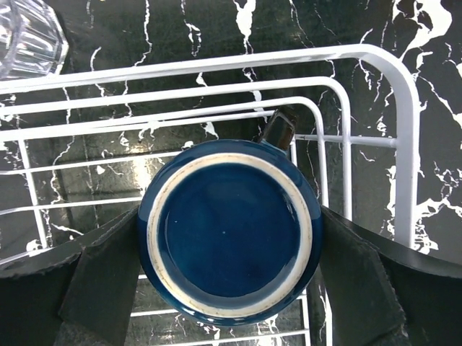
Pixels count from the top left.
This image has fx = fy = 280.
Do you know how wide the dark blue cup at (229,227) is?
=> 7.5 cm
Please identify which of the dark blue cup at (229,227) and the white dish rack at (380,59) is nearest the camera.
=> the white dish rack
